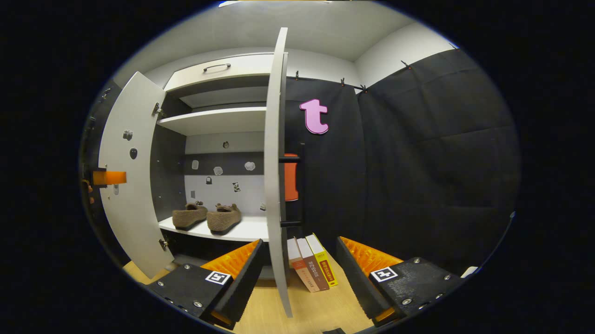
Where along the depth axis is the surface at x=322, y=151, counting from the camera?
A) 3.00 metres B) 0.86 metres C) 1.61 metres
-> B
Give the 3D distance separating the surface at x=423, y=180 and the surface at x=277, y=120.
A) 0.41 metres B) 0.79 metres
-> B
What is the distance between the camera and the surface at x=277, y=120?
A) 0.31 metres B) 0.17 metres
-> B
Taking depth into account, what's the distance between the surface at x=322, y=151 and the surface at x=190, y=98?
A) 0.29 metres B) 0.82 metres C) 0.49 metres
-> B
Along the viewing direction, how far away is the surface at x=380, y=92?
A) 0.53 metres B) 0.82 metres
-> B
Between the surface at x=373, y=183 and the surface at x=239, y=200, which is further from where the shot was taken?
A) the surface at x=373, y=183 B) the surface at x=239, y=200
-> A
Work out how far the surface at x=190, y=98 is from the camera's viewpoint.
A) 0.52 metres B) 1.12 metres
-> A
